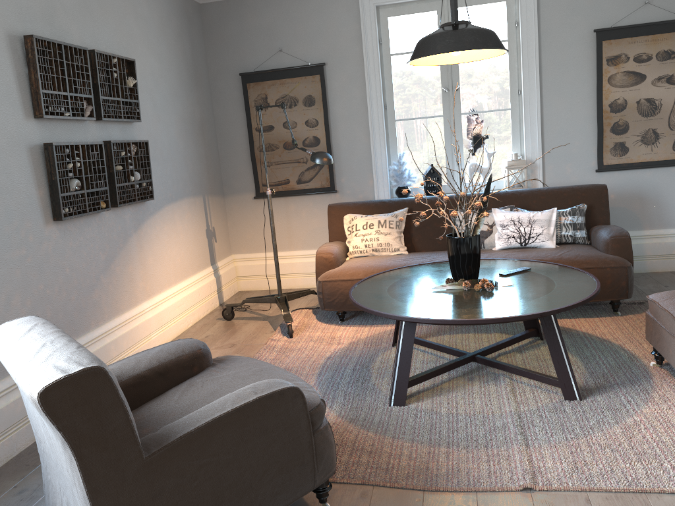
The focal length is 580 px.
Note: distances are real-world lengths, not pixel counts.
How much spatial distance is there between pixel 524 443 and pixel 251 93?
154 inches

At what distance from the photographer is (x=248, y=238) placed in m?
5.57

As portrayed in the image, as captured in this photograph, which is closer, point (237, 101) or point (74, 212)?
point (74, 212)

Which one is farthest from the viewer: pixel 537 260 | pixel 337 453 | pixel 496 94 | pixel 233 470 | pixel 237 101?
pixel 237 101

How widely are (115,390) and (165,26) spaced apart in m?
3.78

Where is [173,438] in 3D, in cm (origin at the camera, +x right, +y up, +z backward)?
(-46, -53, -165)

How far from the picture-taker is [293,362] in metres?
3.50

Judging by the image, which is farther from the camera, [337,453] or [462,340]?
[462,340]

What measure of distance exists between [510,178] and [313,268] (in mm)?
1929

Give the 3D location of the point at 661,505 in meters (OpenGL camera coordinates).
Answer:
(1.09, -0.86, -1.96)

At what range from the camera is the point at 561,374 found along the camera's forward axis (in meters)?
2.75

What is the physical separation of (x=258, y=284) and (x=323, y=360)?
2220mm

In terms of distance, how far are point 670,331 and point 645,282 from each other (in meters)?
2.15

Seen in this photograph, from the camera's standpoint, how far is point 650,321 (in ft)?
9.65

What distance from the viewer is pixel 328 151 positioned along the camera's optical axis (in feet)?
17.2

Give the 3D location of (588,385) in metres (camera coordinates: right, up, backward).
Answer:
(1.24, -0.67, -2.89)

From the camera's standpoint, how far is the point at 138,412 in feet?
7.08

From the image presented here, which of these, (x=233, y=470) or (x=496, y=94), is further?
(x=496, y=94)

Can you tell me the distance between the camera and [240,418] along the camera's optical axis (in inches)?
69.2

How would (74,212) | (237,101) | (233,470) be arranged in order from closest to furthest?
(233,470), (74,212), (237,101)

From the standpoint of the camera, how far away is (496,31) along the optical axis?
192 inches

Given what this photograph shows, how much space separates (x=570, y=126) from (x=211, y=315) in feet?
11.0

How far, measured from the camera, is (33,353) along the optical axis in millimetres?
1642
